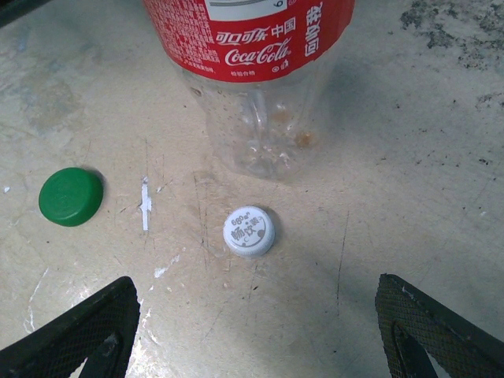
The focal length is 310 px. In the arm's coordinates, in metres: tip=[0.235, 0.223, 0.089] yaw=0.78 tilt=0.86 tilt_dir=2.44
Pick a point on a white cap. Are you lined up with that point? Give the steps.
White cap: pixel (250, 230)
Going straight down, the gripper lands at: (273, 299)
Offset right in the image ≈ -0.012 m
Offset up in the image ≈ 0.038 m
Image right, in the arm's axes = (cos(yaw), sin(yaw)) = (cos(0.78), sin(0.78)) = (0.711, 0.703)
Image up, in the arm's axes = (-sin(yaw), cos(yaw)) = (-0.703, 0.711)
Move = offset right · image right + offset up · image up = -0.012 · (0.711, 0.703) + 0.038 · (-0.703, 0.711) = (-0.035, 0.019) m
Target = tip + move = (0.235, 0.223) + (-0.035, 0.019) = (0.200, 0.242) m
Distance to move = √((-0.035)² + 0.019²) = 0.040 m
Lined up (within 0.02 m)? 0.040 ≥ 0.02, so no
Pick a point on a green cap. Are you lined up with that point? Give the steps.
Green cap: pixel (71, 194)
Going straight down, the gripper lands at: (273, 299)
Offset right in the image ≈ -0.133 m
Offset up in the image ≈ 0.065 m
Image right, in the arm's axes = (cos(yaw), sin(yaw)) = (cos(0.78), sin(0.78)) = (0.711, 0.703)
Image up, in the arm's axes = (-sin(yaw), cos(yaw)) = (-0.703, 0.711)
Move = offset right · image right + offset up · image up = -0.133 · (0.711, 0.703) + 0.065 · (-0.703, 0.711) = (-0.140, -0.047) m
Target = tip + move = (0.235, 0.223) + (-0.140, -0.047) = (0.095, 0.176) m
Distance to move = √((-0.140)² + (-0.047)²) = 0.148 m
Lined up (within 0.02 m)? 0.148 ≥ 0.02, so no
